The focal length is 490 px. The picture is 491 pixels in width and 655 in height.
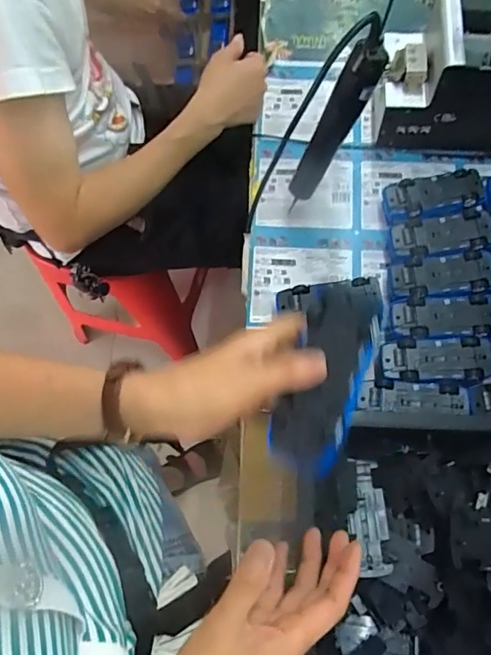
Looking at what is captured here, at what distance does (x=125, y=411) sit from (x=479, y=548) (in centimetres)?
35.4

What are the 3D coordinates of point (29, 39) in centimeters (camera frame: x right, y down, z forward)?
(-20.8, -27.7, 50.5)

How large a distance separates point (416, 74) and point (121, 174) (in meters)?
0.41

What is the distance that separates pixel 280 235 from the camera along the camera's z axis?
68.2cm

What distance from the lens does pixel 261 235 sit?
0.68 meters

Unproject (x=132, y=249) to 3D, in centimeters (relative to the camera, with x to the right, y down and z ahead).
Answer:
(-19.2, -13.2, 85.7)

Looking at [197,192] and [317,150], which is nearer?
[317,150]

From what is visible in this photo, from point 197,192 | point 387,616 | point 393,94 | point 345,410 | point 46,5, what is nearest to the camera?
point 345,410

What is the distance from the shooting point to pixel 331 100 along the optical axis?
1.810 feet

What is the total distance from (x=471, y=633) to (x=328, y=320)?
340mm

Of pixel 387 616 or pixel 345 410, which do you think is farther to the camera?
pixel 387 616

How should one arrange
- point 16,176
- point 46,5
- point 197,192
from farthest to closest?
point 197,192
point 16,176
point 46,5

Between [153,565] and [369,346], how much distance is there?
233mm

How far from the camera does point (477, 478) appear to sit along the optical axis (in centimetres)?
48.0

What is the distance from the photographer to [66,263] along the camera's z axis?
2.736ft

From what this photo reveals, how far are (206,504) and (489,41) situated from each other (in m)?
1.05

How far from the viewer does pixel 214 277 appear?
47.47 inches

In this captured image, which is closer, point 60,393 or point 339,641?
point 60,393

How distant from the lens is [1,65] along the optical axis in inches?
19.83

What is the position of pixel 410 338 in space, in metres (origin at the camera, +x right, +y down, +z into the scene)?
(0.202, 0.014, 0.585)

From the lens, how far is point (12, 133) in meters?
0.56

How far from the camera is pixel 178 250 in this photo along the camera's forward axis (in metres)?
0.88

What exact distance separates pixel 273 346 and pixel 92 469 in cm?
18.1
